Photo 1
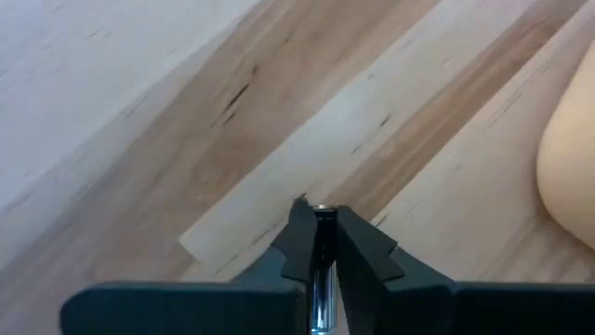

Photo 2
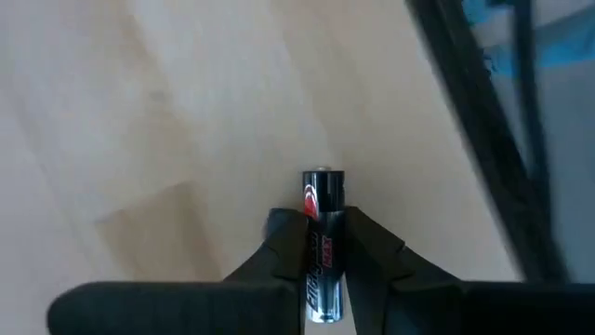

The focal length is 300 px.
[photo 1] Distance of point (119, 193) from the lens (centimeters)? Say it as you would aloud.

nine centimetres

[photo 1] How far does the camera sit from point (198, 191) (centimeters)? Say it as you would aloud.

nine centimetres

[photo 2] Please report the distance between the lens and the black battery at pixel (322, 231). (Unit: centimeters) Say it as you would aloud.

nine centimetres

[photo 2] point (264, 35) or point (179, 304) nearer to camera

point (179, 304)

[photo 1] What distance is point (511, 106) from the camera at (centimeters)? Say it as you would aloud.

ten centimetres

